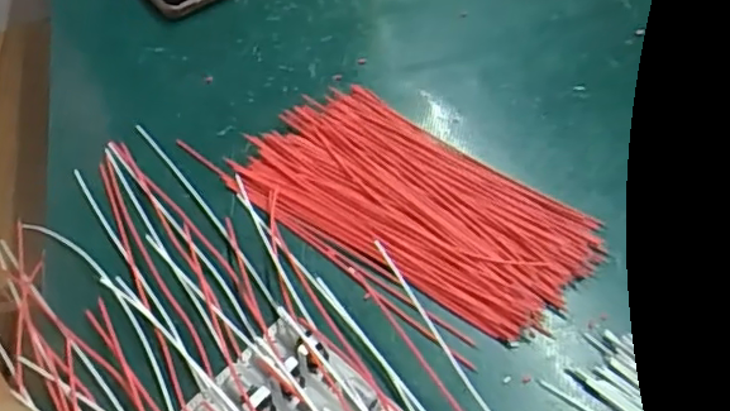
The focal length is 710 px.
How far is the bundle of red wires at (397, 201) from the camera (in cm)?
32.5
